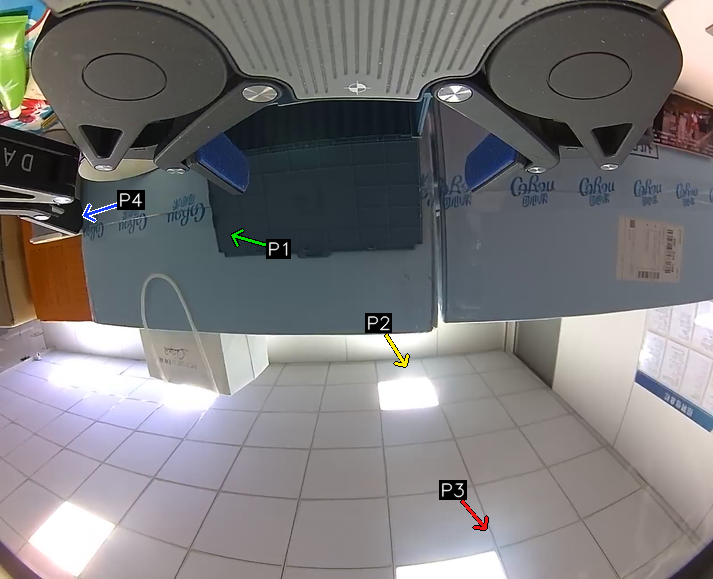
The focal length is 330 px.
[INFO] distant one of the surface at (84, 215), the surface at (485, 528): The surface at (485, 528).
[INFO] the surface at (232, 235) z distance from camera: 0.319 m.
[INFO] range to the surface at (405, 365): 3.958 m.
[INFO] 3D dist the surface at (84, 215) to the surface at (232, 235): 0.259 m.
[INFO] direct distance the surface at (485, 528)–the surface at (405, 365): 2.573 m.
